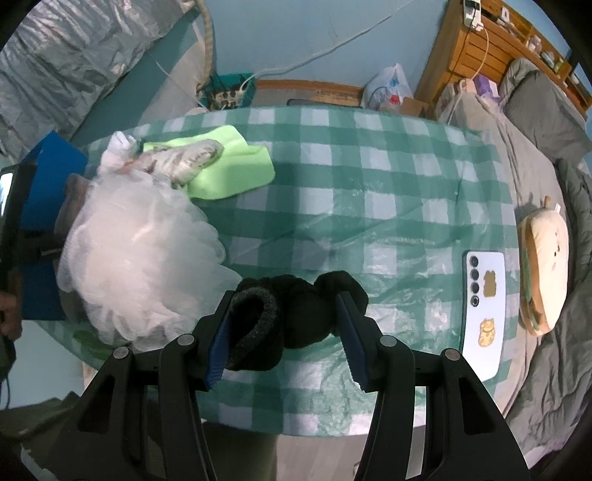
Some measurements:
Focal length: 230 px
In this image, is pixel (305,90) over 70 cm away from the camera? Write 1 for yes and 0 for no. 1
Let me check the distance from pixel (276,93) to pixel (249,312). 138.5 cm
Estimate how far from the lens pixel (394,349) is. 6.6 cm
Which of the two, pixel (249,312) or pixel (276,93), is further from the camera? pixel (276,93)
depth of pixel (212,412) 18.5 cm
